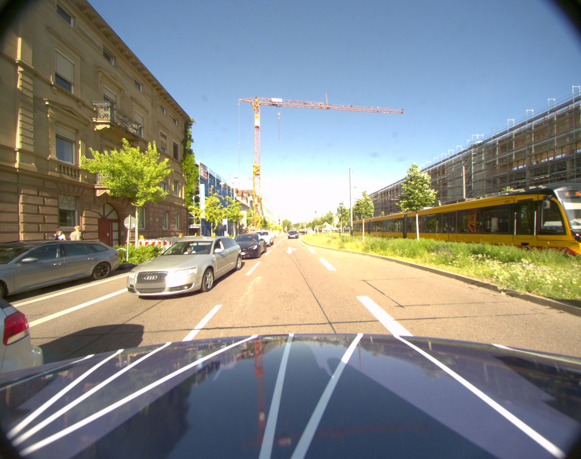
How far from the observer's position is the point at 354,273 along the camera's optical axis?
7.43m

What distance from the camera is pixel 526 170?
37760 mm

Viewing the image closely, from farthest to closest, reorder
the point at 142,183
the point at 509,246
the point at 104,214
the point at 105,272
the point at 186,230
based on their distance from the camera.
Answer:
the point at 186,230
the point at 104,214
the point at 509,246
the point at 142,183
the point at 105,272

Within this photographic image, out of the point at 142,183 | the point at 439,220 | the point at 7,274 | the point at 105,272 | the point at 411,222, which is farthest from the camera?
the point at 411,222

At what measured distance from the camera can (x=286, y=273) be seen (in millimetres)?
7882

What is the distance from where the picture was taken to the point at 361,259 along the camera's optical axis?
34.7 ft

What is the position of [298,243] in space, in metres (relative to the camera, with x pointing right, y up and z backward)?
(0.76, -1.39, -23.39)

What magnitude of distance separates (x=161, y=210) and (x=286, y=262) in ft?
49.4

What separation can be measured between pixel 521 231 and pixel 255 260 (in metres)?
13.6

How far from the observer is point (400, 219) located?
2220 cm

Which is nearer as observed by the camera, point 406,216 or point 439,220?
point 439,220

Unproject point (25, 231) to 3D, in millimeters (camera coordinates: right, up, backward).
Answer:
(-12082, 27, -9273)

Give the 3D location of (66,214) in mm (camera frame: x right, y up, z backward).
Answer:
(-12959, 988, -11732)

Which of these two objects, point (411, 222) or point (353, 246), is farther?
point (411, 222)

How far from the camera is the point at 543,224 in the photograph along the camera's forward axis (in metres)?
9.29

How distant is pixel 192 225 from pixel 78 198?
12.5 m

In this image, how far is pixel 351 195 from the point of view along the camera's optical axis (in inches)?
1076

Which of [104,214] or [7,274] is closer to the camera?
[7,274]

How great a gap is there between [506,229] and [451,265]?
672 centimetres

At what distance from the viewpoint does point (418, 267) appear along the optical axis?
7570 mm

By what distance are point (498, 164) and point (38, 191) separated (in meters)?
63.0

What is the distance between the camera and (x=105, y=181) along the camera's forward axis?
1132 centimetres

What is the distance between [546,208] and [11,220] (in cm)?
2407
